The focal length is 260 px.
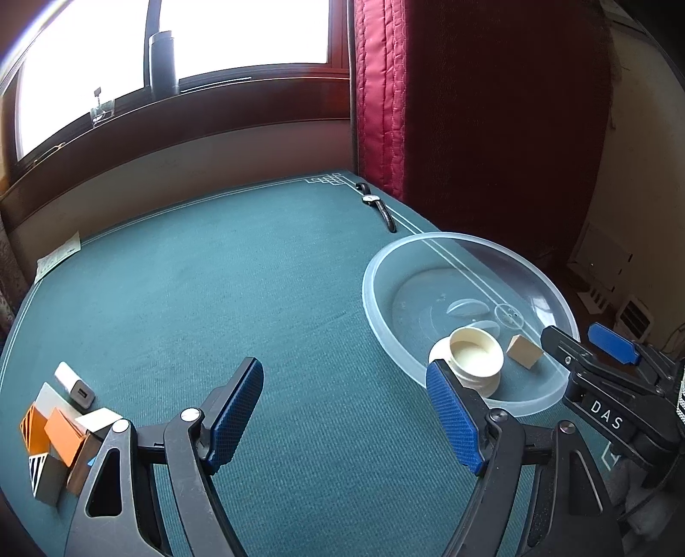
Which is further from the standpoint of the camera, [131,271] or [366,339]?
[131,271]

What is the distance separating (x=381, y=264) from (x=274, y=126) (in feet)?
1.506

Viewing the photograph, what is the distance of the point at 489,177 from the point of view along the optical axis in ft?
1.580

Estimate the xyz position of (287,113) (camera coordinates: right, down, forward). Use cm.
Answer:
(-12.5, -39.6, 48.6)

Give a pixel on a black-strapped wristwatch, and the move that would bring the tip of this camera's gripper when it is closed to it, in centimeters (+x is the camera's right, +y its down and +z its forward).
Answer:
(379, 206), offset (5.6, -16.2, 25.4)

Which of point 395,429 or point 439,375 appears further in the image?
point 395,429

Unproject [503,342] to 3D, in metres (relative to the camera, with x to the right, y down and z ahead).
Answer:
(0.154, 0.051, 0.215)

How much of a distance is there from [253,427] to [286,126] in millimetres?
584

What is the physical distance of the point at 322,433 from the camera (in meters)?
0.158

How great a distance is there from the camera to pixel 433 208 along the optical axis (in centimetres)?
47.0

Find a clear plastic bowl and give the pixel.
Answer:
(373,274)

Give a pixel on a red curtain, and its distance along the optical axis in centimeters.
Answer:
(471,107), 36.2 centimeters

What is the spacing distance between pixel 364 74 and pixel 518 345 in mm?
529

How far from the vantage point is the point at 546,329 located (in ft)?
0.465

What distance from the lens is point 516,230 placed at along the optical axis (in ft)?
2.151

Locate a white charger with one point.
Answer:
(75, 384)

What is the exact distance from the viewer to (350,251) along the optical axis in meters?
0.319

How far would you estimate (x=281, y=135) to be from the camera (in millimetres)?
511

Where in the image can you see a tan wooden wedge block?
(525, 351)

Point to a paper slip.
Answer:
(60,257)

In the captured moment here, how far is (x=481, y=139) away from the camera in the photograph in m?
0.412

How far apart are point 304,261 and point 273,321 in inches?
3.73

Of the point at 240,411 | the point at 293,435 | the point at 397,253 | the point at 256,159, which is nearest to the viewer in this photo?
the point at 240,411
